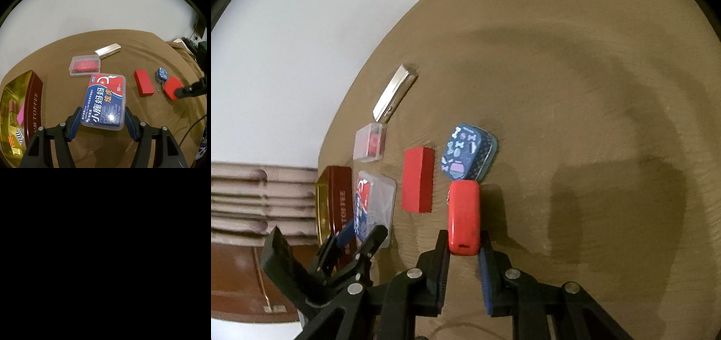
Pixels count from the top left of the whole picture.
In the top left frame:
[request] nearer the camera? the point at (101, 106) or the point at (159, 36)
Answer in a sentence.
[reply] Of the two, the point at (101, 106) and the point at (159, 36), the one nearest the camera is the point at (101, 106).
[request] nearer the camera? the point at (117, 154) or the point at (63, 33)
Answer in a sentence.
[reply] Of the two, the point at (117, 154) and the point at (63, 33), the one nearest the camera is the point at (117, 154).
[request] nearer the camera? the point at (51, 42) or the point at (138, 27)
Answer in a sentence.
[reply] Of the two, the point at (51, 42) and the point at (138, 27), the one nearest the camera is the point at (51, 42).
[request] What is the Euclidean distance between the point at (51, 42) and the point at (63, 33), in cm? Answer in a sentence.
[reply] A straight line from the point at (51, 42) to the point at (63, 33) would be 8.1 cm long.
